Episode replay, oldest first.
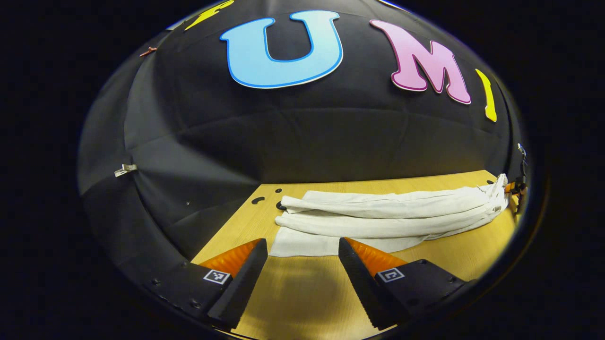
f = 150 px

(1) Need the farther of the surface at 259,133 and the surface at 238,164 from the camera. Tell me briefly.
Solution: The surface at 238,164 lies farther out.
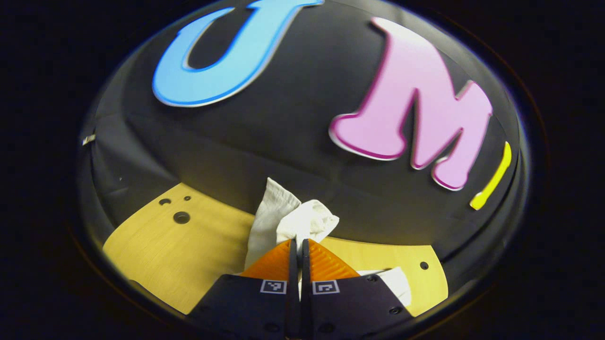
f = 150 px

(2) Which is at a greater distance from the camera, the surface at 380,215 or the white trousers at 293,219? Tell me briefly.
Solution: The surface at 380,215 is the more distant one.
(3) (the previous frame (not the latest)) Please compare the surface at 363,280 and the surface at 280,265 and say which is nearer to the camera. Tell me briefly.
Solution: The surface at 363,280 is closest.
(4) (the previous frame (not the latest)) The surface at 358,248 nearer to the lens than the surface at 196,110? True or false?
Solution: True.
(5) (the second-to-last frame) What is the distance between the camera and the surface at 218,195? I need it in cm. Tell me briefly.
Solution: Depth: 50.9 cm.
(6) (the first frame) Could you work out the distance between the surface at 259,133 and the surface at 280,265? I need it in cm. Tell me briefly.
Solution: That's roughly 36.5 cm.
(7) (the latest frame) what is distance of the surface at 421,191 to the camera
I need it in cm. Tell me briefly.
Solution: It's about 22.9 cm away.
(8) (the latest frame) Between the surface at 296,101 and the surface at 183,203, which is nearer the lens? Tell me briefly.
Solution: the surface at 296,101
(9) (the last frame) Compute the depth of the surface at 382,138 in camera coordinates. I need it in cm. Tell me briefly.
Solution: Maybe 18.6 cm.
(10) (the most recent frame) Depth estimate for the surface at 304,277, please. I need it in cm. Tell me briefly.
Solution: Its depth is about 7.0 cm.
